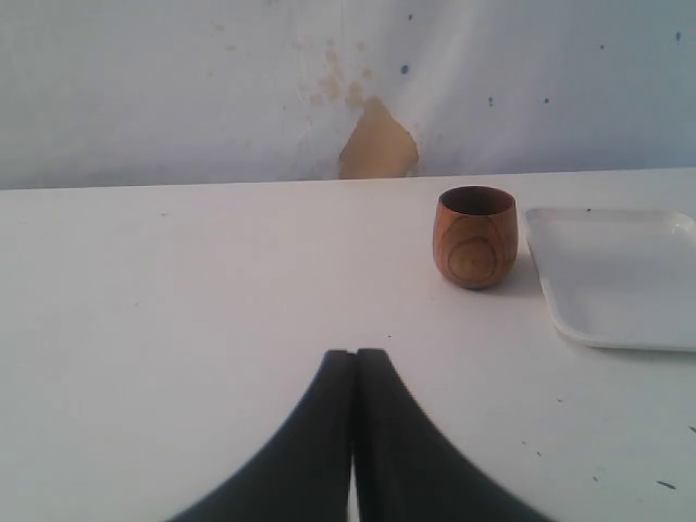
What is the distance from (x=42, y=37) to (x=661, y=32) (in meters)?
0.776

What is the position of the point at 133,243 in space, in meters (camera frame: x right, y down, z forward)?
(-0.236, 0.007, 0.594)

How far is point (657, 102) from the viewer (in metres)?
0.715

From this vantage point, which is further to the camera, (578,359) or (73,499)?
(578,359)

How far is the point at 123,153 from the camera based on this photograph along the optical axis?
75.3 centimetres

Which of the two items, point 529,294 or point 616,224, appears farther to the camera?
point 616,224

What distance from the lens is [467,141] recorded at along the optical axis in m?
0.743

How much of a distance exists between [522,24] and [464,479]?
2.307 feet

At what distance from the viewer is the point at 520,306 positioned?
17.86 inches

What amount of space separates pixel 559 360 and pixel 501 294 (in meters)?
0.090

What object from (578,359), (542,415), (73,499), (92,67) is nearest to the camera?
(73,499)

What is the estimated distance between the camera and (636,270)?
494mm

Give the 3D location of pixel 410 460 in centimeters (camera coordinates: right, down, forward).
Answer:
(0.9, 3.1, 7.4)

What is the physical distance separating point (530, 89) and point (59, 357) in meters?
0.618

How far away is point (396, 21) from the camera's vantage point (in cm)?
67.4

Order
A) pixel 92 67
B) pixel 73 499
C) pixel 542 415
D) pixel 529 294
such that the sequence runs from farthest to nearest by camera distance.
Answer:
pixel 92 67, pixel 529 294, pixel 542 415, pixel 73 499

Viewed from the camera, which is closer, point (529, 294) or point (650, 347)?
point (650, 347)

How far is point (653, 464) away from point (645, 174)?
0.496m

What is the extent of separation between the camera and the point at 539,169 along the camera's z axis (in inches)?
29.93

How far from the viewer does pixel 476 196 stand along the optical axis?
1.655 feet

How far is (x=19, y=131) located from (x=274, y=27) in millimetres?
381

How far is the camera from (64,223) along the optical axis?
0.647 meters

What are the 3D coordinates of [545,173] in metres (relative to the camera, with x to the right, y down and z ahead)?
(0.267, -0.086, 0.725)
